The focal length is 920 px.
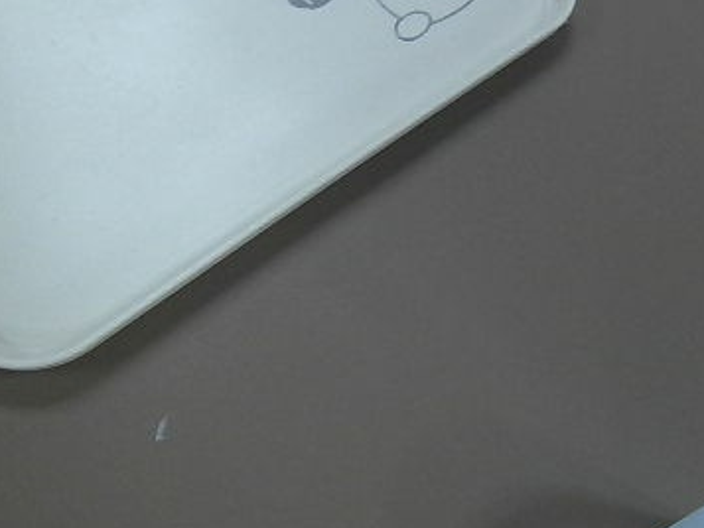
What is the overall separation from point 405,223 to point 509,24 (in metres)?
0.11

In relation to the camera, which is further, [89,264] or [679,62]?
[679,62]

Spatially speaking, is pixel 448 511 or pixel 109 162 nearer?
pixel 448 511

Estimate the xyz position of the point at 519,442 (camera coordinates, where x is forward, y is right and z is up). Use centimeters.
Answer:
(34.1, 6.3, -6.8)

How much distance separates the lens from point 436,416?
340mm

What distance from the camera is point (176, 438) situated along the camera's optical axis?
12.67 inches

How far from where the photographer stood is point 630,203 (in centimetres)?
39.2

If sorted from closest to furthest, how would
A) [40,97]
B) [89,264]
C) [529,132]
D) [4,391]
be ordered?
[4,391], [89,264], [40,97], [529,132]

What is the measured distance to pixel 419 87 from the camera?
1.301ft

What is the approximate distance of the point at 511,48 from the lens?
1.345ft

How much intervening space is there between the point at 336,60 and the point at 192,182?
0.278ft

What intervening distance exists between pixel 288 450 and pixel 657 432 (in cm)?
14.5

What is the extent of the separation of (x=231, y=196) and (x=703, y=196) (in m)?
0.20

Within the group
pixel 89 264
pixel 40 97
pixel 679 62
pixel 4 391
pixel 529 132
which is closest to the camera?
pixel 4 391

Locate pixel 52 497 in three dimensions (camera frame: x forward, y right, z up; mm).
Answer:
(307, -100, -78)

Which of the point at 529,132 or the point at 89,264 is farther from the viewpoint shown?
the point at 529,132

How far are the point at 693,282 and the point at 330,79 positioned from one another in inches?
6.89

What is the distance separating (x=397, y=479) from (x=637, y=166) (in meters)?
0.18

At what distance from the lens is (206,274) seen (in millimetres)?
349

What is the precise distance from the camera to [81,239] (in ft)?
1.13

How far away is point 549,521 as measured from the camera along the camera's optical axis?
0.33m

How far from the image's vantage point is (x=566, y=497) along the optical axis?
335mm

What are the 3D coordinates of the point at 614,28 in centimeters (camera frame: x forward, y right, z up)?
(43.0, 12.2, 10.9)
